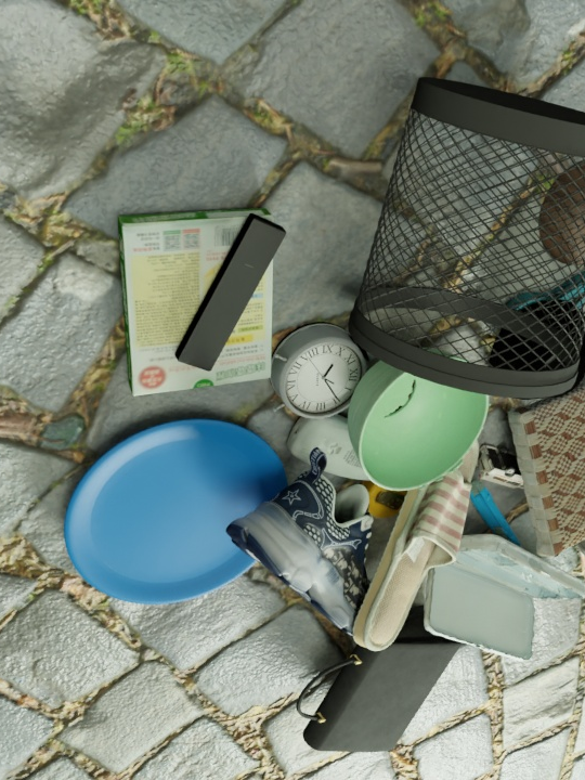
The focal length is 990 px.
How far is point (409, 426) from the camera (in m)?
0.951
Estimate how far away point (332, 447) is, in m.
1.035
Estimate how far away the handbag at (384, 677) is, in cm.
117.4
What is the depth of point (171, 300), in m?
0.887
